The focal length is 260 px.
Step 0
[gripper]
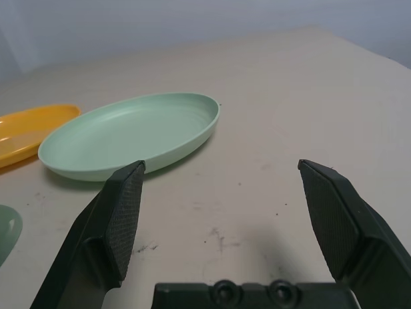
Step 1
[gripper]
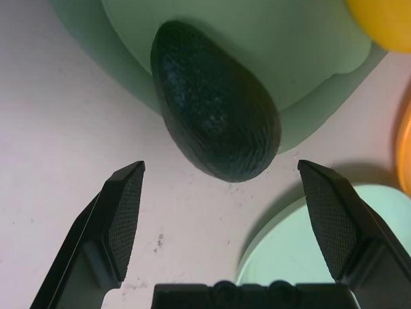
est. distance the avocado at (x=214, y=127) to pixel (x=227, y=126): 7 mm
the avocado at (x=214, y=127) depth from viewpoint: 136 mm
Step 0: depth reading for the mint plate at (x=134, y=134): 320 mm
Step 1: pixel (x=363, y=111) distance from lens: 211 mm
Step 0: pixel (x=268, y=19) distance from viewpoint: 781 mm
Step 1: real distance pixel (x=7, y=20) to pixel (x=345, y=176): 270 mm
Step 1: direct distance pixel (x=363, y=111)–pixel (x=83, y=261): 222 mm
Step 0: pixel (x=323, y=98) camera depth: 331 mm
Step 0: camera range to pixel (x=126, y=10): 766 mm
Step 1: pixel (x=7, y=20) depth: 145 mm
